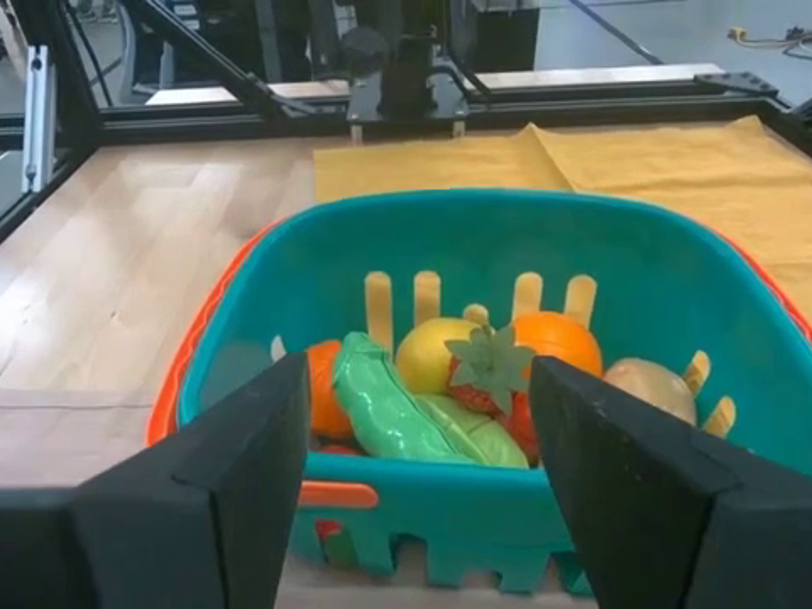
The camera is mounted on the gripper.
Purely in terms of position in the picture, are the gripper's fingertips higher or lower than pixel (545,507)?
higher

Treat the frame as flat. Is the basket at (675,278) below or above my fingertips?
above

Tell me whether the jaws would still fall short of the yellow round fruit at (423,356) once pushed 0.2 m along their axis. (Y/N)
N

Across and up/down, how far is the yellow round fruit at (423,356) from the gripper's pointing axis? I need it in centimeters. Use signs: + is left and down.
(-1.7, 6.4)

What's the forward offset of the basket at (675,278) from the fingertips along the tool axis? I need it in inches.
5.8

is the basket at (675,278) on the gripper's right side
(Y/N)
Y

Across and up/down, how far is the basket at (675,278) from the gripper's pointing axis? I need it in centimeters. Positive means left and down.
(-13.2, 2.4)

